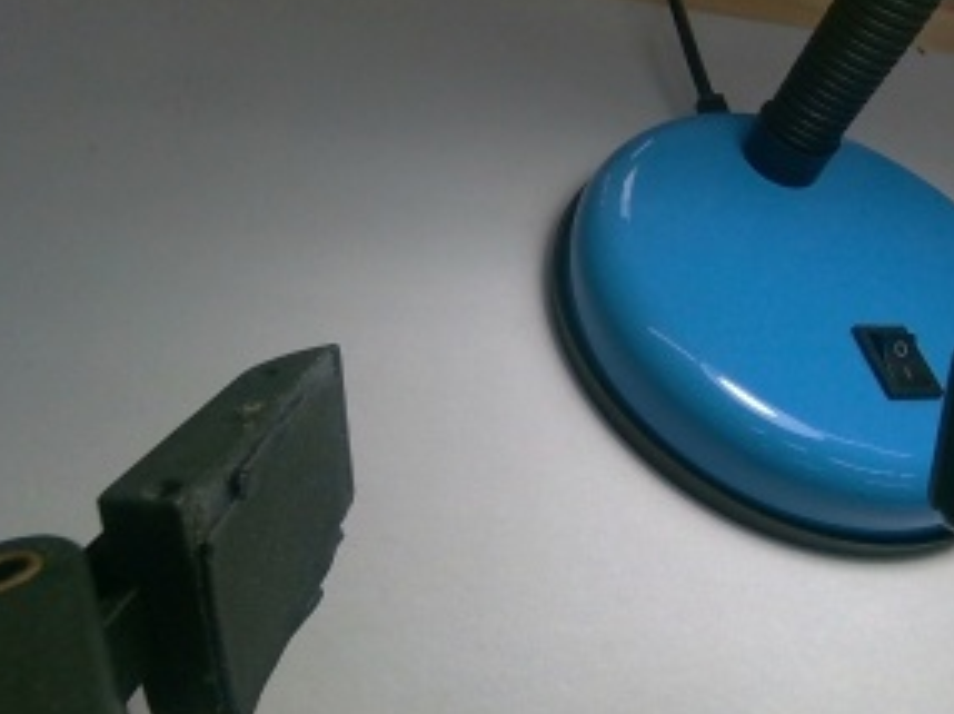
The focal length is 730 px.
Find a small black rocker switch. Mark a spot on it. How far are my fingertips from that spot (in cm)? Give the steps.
Where the fingertips would meet: pixel (632, 386), depth ≈ 11.2 cm
Small black rocker switch: pixel (898, 362), depth ≈ 16.9 cm
Ahead = object depth - fingertip depth = 16.9 - 11.2 = 5.7 cm
Right of the fingertips ≈ 6.8 cm
Down from the fingertips ≈ -0.5 cm
Distance = √(ahead² + right² + down²) = √(5.7² + 6.8² + (-0.5)²) = 8.9 cm
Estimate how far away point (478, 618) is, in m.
0.137
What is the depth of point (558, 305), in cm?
18.6
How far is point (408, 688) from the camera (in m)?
0.127
